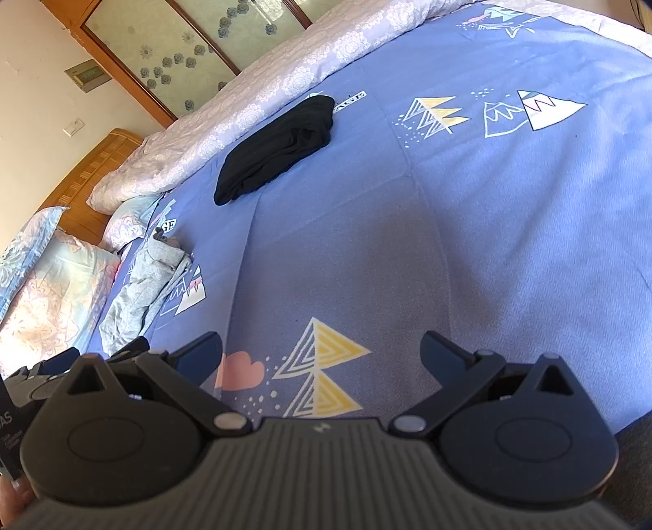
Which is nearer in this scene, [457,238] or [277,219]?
[457,238]

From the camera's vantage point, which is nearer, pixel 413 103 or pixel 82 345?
pixel 413 103

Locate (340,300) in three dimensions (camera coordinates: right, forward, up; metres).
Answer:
(0.019, 0.281, -0.037)

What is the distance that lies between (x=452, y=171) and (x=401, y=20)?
693mm

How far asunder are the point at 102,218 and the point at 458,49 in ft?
5.25

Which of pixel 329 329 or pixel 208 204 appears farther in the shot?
pixel 208 204

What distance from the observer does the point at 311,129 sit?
1.572 feet

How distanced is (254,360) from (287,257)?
0.442ft

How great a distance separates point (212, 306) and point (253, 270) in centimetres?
8.5

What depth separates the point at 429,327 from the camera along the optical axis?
0.691 ft

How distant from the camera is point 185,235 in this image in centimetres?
66.8

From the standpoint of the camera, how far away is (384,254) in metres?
0.28

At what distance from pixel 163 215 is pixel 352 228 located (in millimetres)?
844

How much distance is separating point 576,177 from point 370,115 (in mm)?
368

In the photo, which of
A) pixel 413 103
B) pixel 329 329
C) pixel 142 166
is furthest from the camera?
pixel 142 166

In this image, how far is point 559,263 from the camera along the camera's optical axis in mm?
170

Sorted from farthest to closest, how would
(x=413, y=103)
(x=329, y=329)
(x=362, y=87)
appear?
(x=362, y=87), (x=413, y=103), (x=329, y=329)

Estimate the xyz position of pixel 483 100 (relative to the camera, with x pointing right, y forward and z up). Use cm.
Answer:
(22.5, 33.3, 22.1)

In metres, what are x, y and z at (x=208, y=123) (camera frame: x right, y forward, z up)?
(-0.472, 1.144, 0.583)

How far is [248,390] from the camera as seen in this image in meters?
0.27

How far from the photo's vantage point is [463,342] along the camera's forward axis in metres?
0.19

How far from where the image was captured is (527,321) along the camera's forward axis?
16.4 centimetres

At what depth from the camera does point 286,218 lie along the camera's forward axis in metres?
0.44
